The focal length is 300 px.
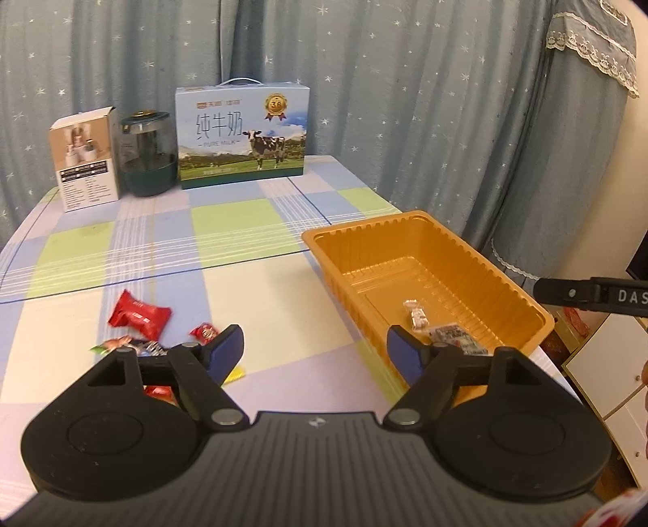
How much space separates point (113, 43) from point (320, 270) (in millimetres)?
733

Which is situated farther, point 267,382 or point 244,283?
point 244,283

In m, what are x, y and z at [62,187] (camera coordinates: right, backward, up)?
(-0.510, -0.439, 0.139)

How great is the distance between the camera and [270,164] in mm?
624

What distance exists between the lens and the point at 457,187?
111.9 centimetres

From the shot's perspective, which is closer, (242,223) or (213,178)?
(242,223)

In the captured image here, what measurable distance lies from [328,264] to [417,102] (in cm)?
89.1

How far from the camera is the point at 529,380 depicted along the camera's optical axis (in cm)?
6.8

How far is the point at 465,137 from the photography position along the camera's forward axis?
99.9 cm

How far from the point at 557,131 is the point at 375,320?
1.127 metres

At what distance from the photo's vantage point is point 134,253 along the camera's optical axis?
1.303 feet

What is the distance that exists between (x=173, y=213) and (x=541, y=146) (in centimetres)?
127.7

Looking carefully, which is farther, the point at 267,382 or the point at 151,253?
the point at 151,253

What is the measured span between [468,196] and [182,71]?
1107mm

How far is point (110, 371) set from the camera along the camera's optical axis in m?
0.075

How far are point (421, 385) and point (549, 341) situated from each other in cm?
144.5

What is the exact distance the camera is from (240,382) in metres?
0.270

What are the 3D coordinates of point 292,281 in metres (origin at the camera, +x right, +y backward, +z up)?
(-0.030, -0.394, -0.032)

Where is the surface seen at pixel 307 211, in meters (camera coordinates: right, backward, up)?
(-0.015, -0.541, 0.081)

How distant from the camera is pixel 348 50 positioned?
2.308ft

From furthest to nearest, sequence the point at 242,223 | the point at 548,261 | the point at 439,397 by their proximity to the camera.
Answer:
the point at 548,261 → the point at 242,223 → the point at 439,397

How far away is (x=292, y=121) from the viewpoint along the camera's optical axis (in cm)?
58.7

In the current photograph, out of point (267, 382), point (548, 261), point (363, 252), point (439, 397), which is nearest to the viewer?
point (439, 397)
